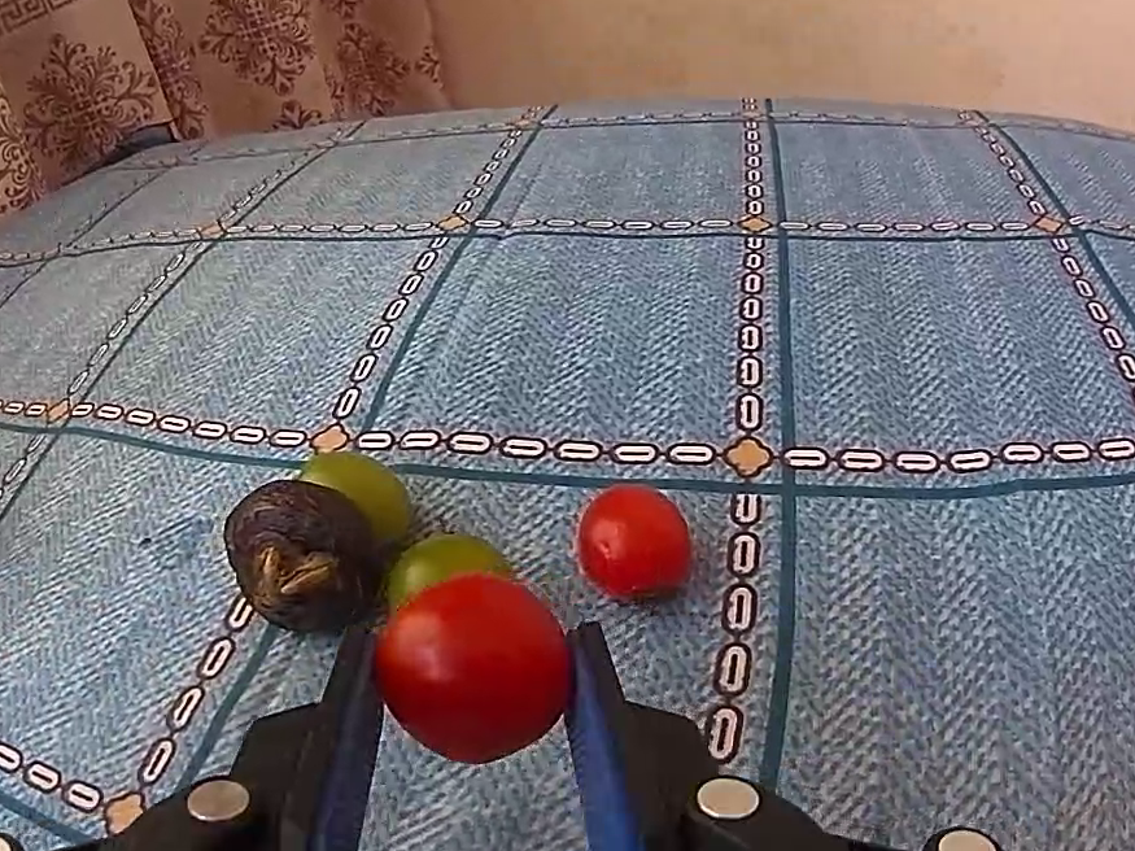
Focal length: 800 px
Which is the more faraway one, the red tomato at (472, 663) or the dark wrinkled fruit at (301, 557)?
dark wrinkled fruit

For a 5.4 cm opening, is the red tomato at (472, 663) narrow enough? Return a boolean.
true

